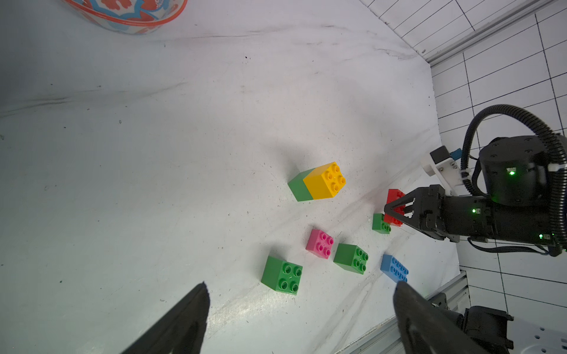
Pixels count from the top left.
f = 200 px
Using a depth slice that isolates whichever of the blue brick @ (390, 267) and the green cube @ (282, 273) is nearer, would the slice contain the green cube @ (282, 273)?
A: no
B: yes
B
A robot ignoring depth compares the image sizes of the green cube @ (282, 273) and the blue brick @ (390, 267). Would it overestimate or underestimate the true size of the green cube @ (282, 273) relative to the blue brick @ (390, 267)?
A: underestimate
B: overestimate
B
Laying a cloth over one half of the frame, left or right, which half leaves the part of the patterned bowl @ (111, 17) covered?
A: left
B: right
A
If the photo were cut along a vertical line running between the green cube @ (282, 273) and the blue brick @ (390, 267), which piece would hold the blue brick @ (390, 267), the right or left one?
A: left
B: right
B
